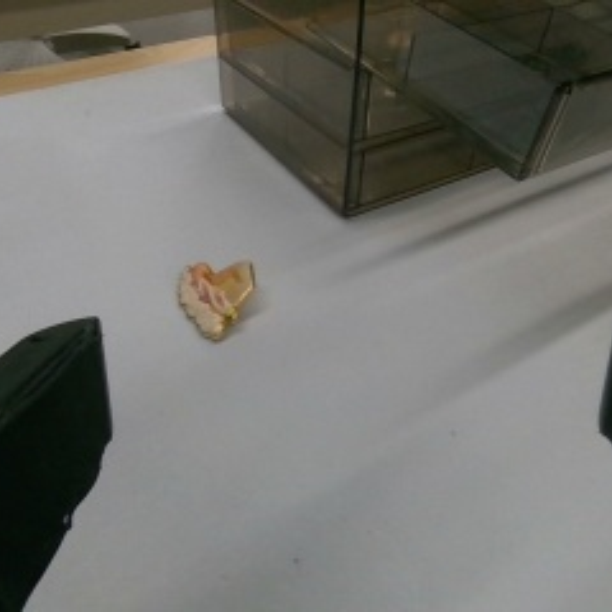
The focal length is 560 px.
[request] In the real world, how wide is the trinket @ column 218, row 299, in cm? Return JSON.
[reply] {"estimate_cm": 2.6}
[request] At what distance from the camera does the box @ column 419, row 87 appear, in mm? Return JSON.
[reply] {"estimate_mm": 200}
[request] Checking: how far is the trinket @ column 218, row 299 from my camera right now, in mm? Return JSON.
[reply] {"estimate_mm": 214}
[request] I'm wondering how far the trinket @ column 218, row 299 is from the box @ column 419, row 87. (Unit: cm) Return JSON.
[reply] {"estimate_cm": 10.8}
